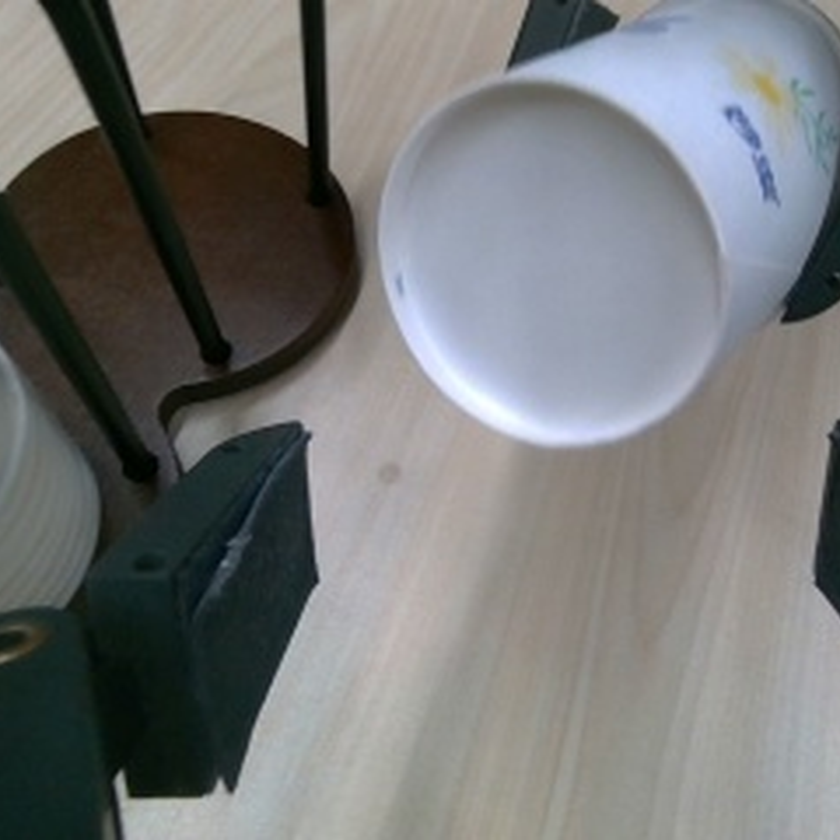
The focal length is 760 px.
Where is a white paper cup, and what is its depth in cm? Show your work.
Pixel: (614, 190)
Edges: (561, 51), (708, 373)
Apparent size = √((708 - 561)² + (373 - 51)²) = 354 px
Real size ≈ 4.6 cm
Depth = focal length · real size / apparent size = 760 · 4.6 / 354 = 9.9 cm
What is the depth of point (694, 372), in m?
0.10
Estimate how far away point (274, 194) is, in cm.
24.0
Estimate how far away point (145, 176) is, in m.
0.15
